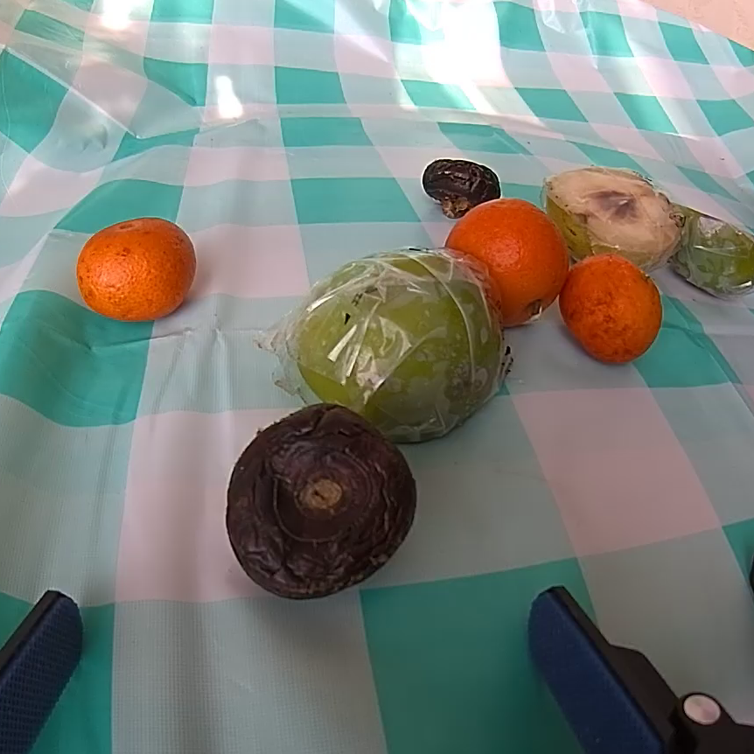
is the dark brown wrinkled round fruit at pixel <320, 498> more than 30 mm across

yes

Going by the picture alone, is the small dark dried fruit at pixel <462, 185> up or down from the dark brown wrinkled round fruit at pixel <320, 498>? One word.

up

If the small dark dried fruit at pixel <462, 185> is the reference, is the dark brown wrinkled round fruit at pixel <320, 498> farther from the camera or closer?

closer

